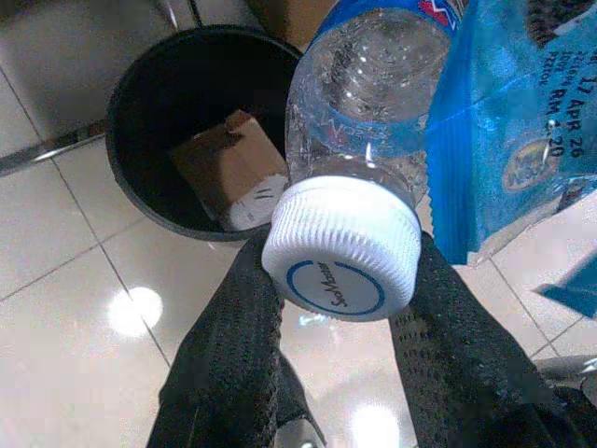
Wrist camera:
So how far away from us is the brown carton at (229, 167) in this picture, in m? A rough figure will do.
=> 0.61
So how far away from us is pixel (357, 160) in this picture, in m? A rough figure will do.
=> 0.08
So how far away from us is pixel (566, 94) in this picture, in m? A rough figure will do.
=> 0.10
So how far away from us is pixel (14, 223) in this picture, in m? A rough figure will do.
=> 0.63
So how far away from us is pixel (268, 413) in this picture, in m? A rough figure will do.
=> 0.07
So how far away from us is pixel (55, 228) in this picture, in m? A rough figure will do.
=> 0.63
